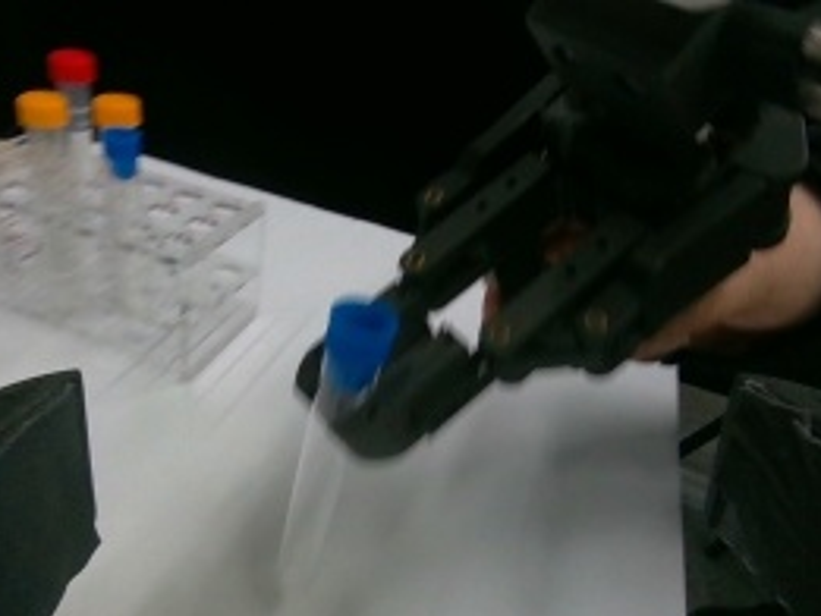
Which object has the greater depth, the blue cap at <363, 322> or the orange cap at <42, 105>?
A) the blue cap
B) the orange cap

B

